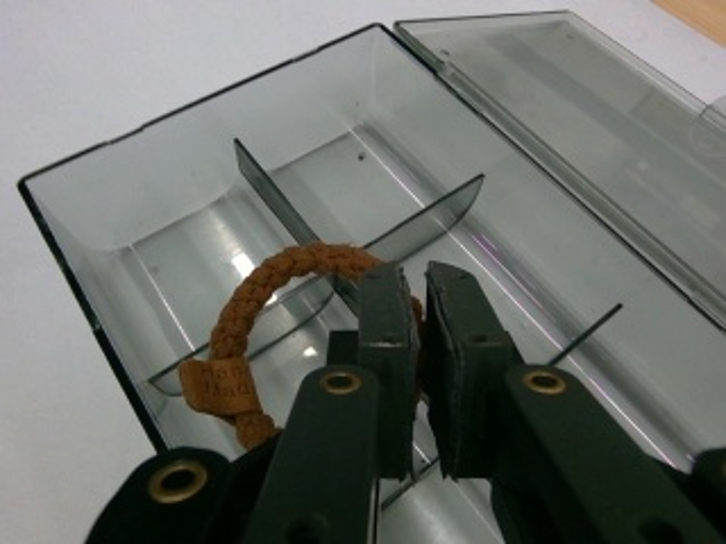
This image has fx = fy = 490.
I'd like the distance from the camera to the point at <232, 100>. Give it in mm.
153 mm, roughly.
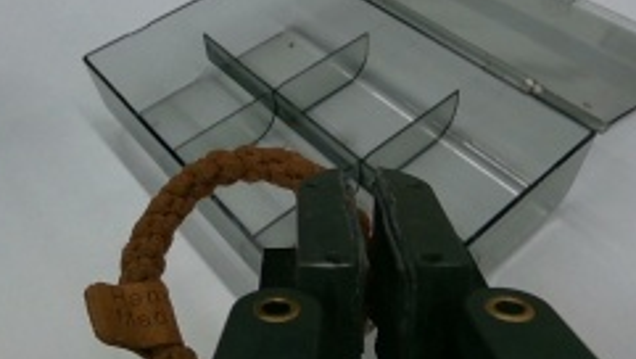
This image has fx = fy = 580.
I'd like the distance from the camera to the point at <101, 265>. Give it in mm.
240 mm, roughly.
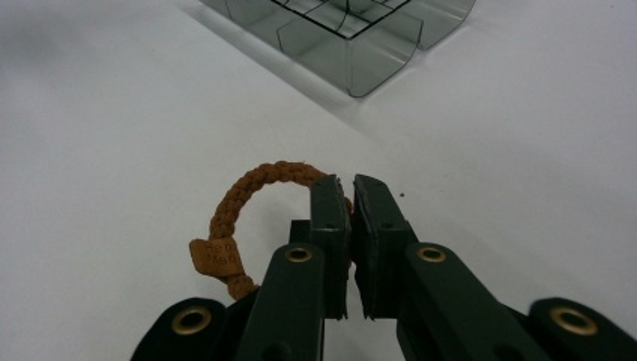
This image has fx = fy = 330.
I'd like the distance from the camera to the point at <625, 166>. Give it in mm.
150 mm, roughly.
